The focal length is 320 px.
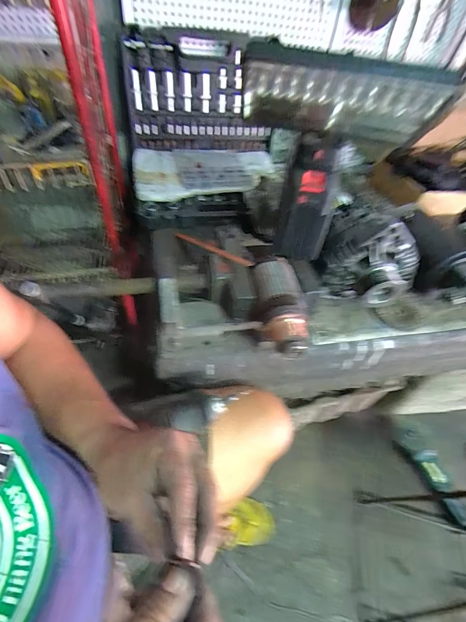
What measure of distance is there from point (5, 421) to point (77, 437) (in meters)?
0.078

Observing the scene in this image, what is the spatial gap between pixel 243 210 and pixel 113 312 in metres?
0.499

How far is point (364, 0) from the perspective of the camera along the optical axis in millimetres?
694

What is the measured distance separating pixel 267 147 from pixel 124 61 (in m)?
0.389

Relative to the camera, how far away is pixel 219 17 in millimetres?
672

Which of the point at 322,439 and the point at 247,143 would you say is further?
the point at 322,439

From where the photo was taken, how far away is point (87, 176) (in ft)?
2.047

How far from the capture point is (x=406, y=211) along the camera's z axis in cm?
67.2

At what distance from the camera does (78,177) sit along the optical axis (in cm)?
62.5

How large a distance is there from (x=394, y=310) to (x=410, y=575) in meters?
0.701

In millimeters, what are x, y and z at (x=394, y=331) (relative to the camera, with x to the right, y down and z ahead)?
(293, 36, 575)

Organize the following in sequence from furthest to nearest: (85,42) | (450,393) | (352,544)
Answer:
(450,393)
(352,544)
(85,42)

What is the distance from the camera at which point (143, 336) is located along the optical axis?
0.961 metres

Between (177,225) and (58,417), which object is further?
(177,225)

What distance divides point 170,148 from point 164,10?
0.267 m

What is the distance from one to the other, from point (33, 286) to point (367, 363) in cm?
55.6

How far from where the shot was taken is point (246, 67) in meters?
0.321

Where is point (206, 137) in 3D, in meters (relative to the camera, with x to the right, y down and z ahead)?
(-0.070, -0.459, 0.839)

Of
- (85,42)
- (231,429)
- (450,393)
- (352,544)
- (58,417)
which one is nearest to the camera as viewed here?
(58,417)

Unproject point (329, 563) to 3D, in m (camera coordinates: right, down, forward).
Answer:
(0.240, 0.625, 0.785)

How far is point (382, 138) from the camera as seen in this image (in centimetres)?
39.4

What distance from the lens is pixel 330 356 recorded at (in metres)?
0.552

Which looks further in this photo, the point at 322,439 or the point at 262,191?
the point at 322,439
